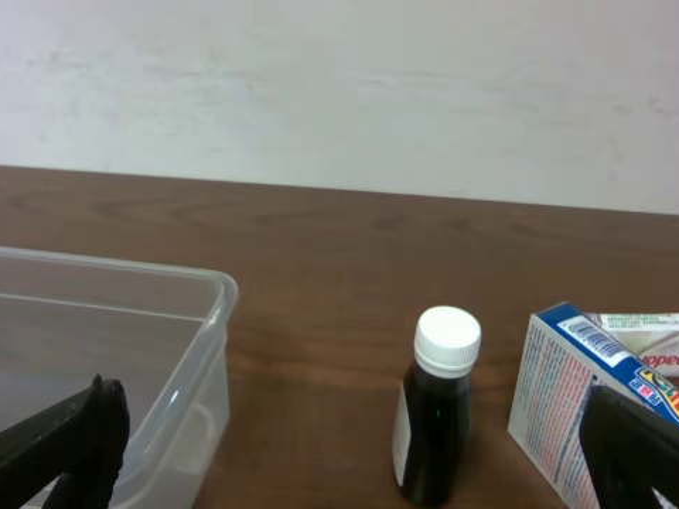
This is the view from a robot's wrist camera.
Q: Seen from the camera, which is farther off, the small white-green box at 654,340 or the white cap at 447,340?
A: the small white-green box
